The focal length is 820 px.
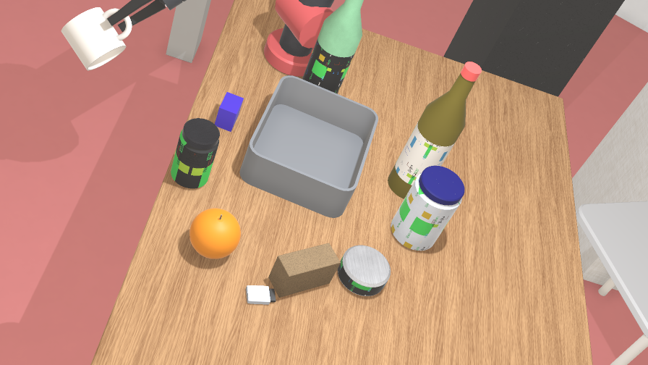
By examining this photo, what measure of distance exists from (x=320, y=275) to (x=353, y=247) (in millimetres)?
92

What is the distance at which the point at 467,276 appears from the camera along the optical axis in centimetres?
145.7

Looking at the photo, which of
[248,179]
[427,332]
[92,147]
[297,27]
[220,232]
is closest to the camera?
[220,232]

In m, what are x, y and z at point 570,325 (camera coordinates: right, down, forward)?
(0.438, 0.254, 1.454)

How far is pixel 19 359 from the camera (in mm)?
1972

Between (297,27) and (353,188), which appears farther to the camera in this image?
(297,27)

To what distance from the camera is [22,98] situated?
99.30 inches

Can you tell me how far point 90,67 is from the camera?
139.8 cm

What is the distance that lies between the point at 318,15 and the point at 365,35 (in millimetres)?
295

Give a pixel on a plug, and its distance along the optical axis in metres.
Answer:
(259, 295), 1.283 metres

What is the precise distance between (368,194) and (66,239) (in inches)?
42.32

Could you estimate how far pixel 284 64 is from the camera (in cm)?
165.4

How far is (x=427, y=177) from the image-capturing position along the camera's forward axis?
138.1cm

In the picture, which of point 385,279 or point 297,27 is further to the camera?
point 297,27

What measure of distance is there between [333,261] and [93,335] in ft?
3.31

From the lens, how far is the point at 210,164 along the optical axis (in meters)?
1.36

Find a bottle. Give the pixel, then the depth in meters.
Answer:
[434,132], 1.417 meters

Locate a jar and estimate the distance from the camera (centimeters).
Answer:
(427,208), 137.5 centimeters

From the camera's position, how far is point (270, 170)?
4.613 feet

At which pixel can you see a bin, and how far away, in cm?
(309, 146), 154.9 cm

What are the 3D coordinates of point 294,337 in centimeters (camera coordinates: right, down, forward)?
(-4.5, 23.9, 126.2)
